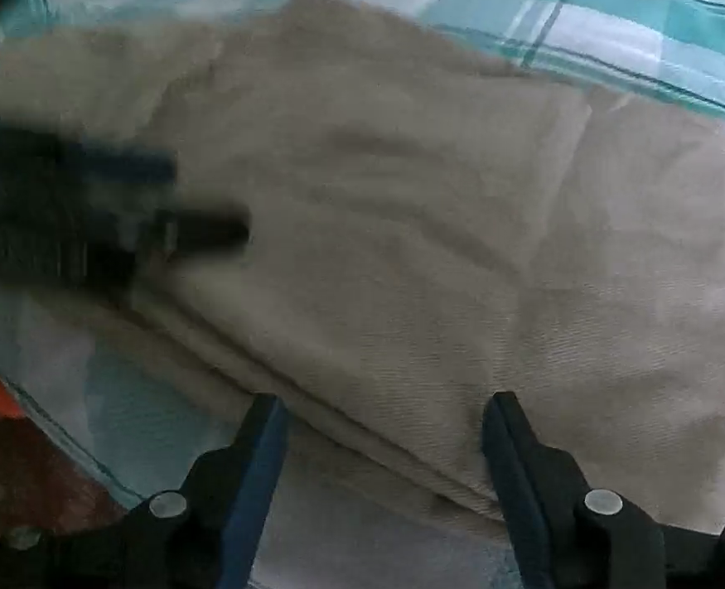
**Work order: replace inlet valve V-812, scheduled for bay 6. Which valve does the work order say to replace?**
The work order says to replace valve V-812.

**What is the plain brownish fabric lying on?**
It is lying on a teal and white checked cloth.

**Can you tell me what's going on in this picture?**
Black gripper fingers are poised over a piece of brownish-grey fabric lying on a checked cloth, with another dark, blurry mechanical part at the left.

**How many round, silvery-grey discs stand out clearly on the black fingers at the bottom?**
Two

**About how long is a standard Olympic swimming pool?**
50 metres

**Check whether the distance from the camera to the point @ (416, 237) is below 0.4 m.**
yes

